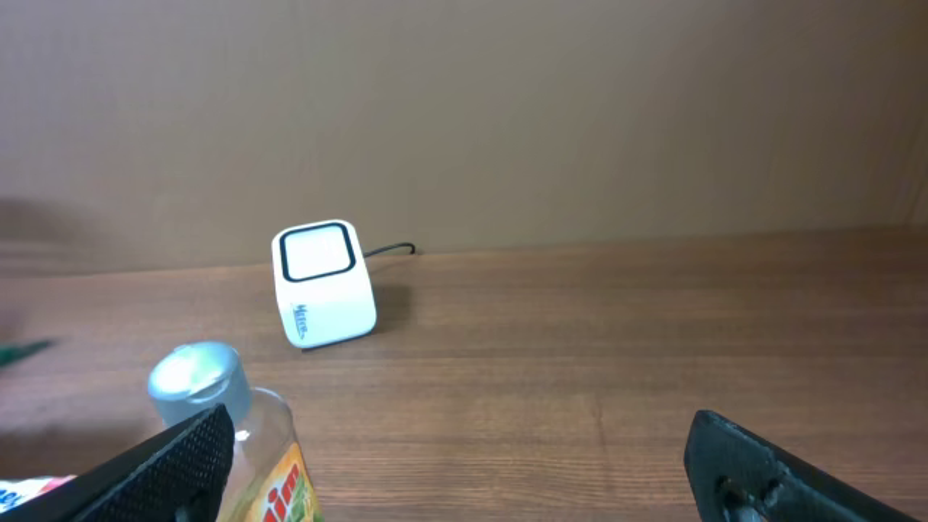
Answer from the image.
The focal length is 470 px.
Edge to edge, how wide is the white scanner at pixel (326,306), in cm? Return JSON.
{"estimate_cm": 8.7}
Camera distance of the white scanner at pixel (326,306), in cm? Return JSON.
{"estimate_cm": 44.9}
